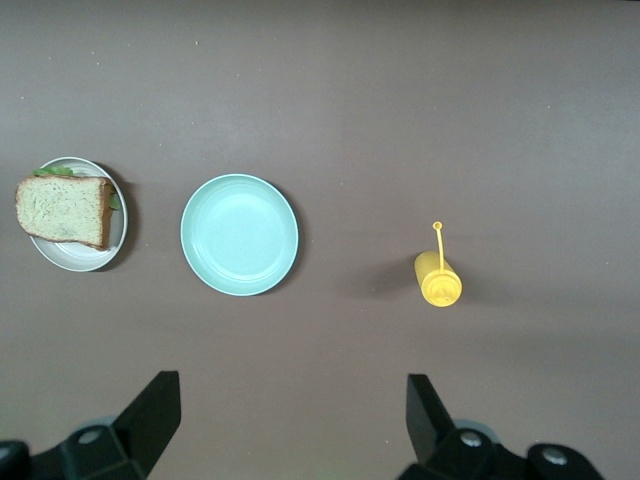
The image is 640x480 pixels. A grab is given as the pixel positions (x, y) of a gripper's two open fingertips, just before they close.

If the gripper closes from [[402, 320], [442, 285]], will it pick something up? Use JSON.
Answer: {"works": false, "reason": "finger_hits_object"}

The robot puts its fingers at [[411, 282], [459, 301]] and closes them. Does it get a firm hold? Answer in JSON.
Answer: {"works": true}

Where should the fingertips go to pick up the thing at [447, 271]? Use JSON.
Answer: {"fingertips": [[417, 299], [460, 265]]}

